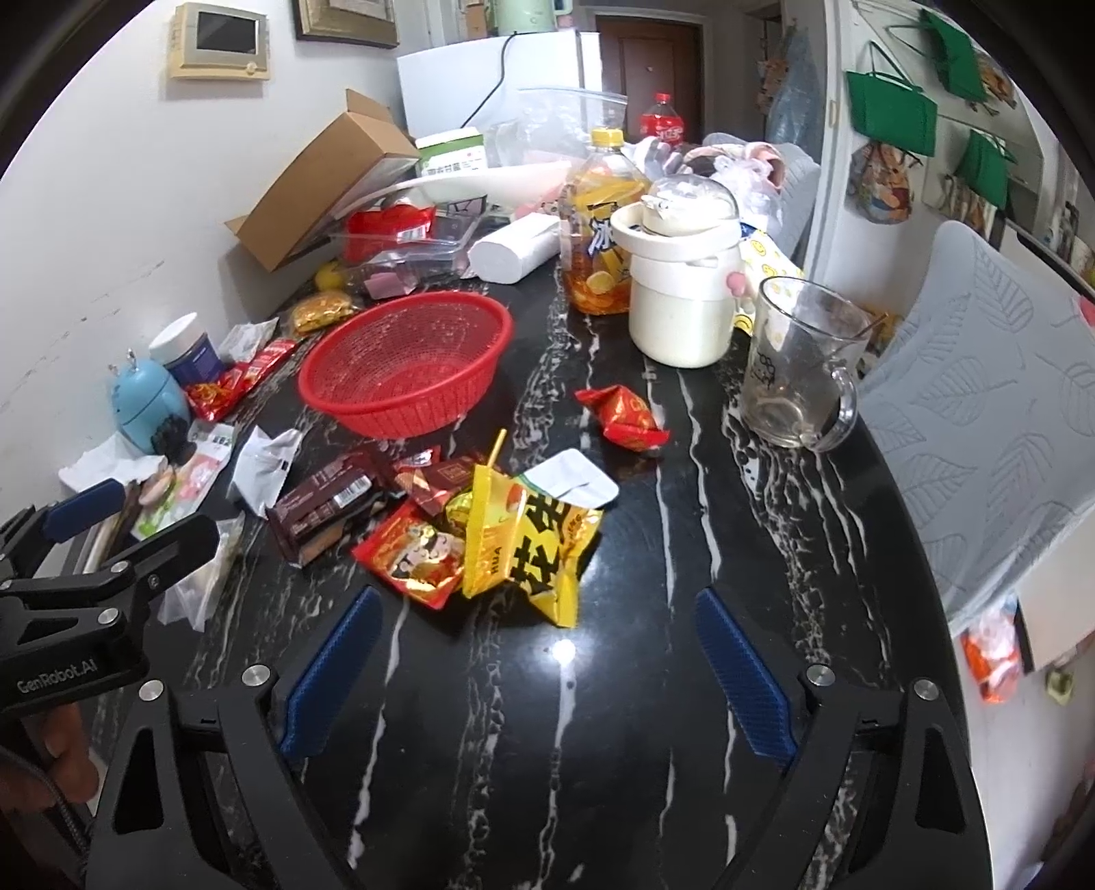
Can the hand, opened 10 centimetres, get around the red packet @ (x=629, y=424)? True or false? True.
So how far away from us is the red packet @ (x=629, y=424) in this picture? 27.0 centimetres.
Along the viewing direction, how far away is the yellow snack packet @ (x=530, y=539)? 21.1 centimetres.
